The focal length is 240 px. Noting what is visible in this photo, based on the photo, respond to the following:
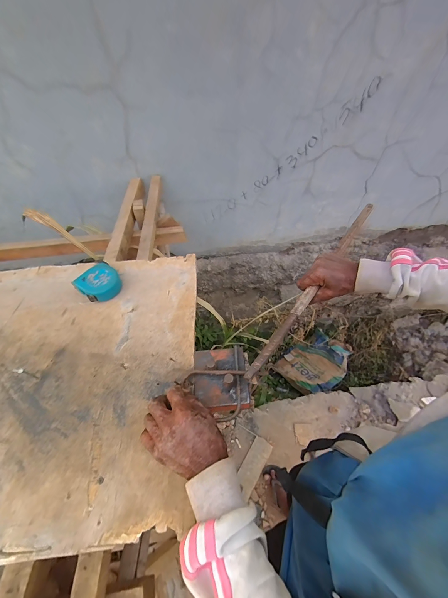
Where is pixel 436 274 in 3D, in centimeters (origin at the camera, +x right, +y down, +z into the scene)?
(35.3, -4.1, 40.6)

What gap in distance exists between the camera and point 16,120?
782 mm

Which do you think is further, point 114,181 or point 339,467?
point 114,181

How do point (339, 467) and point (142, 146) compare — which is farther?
point (142, 146)

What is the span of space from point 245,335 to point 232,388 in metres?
1.149

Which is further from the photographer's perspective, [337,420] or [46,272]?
[337,420]

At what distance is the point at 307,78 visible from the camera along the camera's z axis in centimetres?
81.9

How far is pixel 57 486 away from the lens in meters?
0.343

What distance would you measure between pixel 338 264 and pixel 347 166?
91.1 centimetres

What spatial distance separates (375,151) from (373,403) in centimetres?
126.8

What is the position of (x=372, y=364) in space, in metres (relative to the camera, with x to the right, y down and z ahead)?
(1.121, 0.490, 1.840)

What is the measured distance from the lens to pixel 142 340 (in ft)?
1.540

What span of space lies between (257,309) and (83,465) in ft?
4.217

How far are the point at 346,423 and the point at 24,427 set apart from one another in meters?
1.372

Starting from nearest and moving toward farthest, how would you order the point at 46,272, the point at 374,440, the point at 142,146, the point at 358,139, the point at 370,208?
the point at 374,440
the point at 46,272
the point at 370,208
the point at 142,146
the point at 358,139

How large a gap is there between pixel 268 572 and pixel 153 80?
1138 mm

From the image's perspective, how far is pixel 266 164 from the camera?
3.407 ft

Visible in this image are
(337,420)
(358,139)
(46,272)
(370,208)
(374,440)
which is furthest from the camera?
(337,420)

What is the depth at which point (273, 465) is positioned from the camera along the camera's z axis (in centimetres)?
119.1

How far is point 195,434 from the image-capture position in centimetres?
32.2

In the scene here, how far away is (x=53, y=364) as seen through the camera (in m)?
0.446

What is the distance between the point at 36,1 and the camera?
59.1cm

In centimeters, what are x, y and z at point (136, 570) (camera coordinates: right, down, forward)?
(-16.4, 51.0, 45.8)
